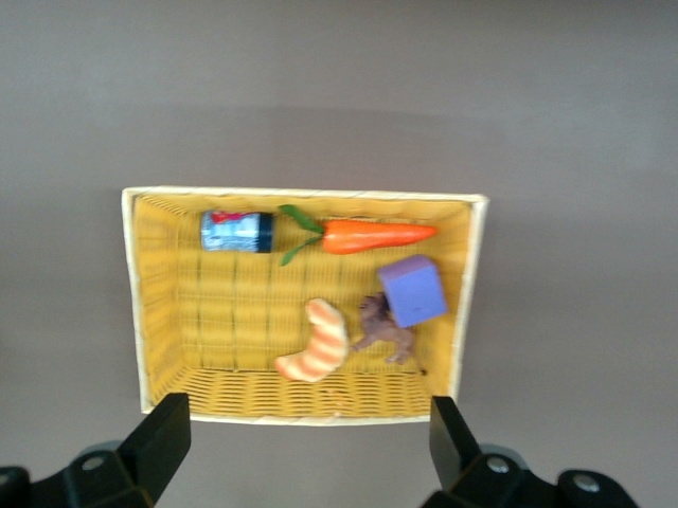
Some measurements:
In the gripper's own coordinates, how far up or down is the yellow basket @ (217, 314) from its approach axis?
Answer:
Down by 6.0 cm.
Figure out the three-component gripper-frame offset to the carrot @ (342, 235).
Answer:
Right by 1.5 cm; up by 4.6 cm; forward by 32.3 cm.
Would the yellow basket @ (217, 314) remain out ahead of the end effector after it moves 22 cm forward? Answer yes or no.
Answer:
Yes.
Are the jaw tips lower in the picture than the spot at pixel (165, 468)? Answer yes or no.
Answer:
No.
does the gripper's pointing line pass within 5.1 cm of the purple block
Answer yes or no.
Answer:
No.
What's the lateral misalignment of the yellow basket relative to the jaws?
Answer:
Left by 14.7 cm.
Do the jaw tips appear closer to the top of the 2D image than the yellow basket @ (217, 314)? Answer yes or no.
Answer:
No.
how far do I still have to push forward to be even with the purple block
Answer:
~31.3 cm.
